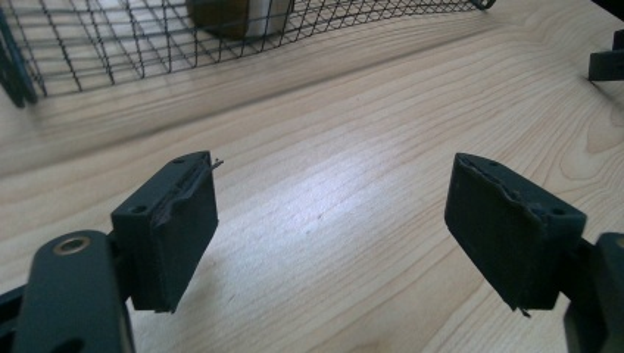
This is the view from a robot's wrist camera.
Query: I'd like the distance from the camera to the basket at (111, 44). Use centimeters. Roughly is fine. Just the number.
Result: 17
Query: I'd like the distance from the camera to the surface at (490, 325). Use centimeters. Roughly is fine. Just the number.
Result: 13
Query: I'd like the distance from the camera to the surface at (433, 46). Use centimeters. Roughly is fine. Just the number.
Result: 25
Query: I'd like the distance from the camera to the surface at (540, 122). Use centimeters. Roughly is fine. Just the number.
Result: 23
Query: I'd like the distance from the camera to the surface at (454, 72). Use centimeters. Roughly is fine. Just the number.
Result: 24
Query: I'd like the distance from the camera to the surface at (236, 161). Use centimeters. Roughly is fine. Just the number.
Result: 15
